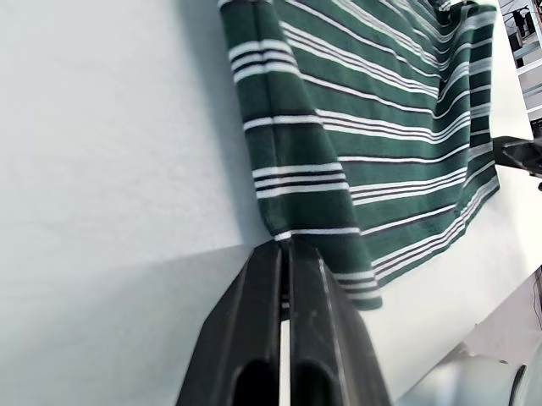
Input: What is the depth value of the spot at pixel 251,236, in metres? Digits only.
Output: 0.094
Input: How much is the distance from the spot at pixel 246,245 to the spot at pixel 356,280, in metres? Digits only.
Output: 0.043
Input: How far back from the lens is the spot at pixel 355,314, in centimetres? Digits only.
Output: 6.5
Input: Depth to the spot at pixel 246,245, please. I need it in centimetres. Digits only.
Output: 9.3
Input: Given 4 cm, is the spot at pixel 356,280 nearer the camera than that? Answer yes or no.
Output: No
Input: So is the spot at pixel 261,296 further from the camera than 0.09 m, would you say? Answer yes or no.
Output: No
